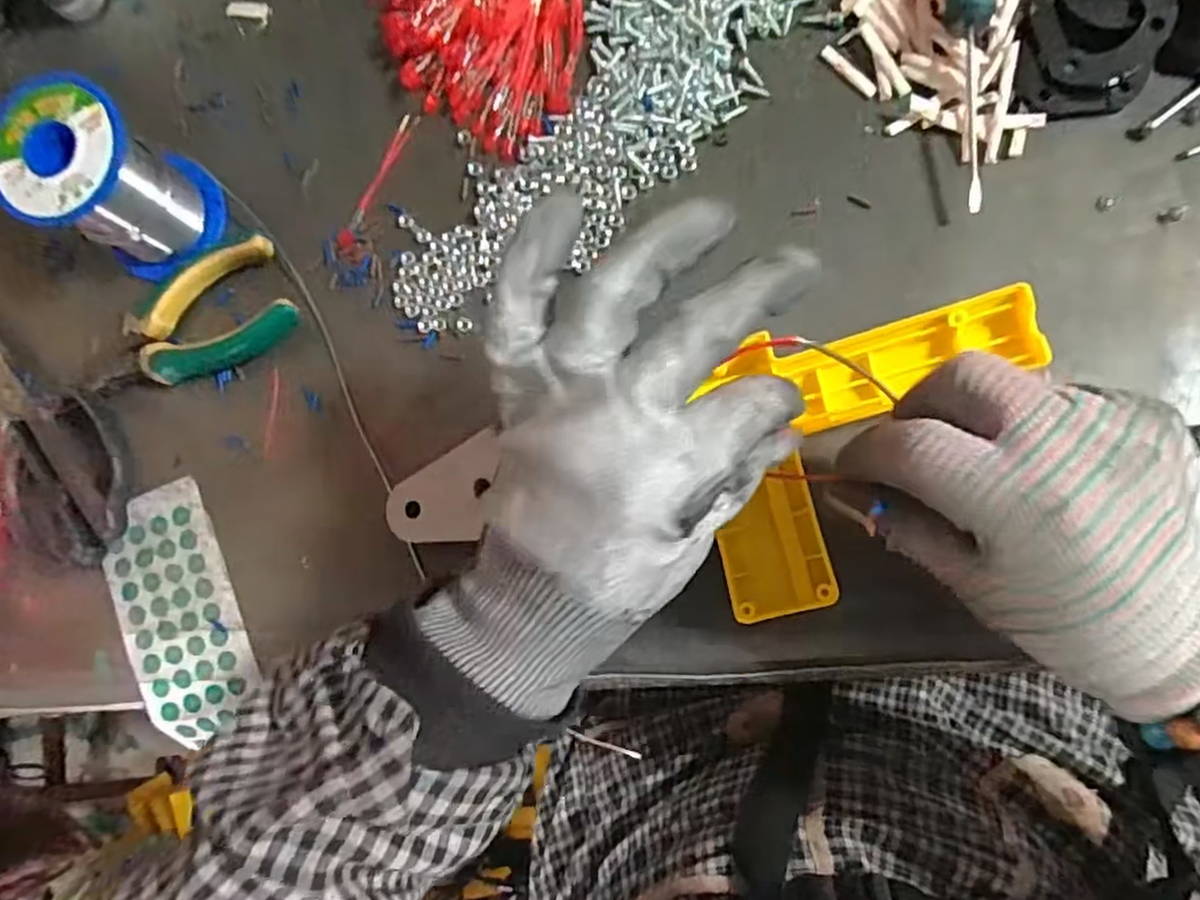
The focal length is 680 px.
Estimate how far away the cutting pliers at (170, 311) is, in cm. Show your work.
Edges: (99, 396), (282, 298)
Physical size parallel to the image plane ≈ 10.0 cm
Apparent size = √((282 − 99)² + (396 − 298)²) = 208 px
Depth = focal length × physical size / apparent size = 680 × 10.0 / 208 = 32.7 cm
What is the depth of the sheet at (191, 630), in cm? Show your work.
Edges: (137, 496), (213, 734)
Physical size parallel to the image plane ≈ 12.3 cm
Apparent size = √((213 − 137)² + (734 − 496)²) = 250 px
Depth = focal length × physical size / apparent size = 680 × 12.3 / 250 = 33.5 cm
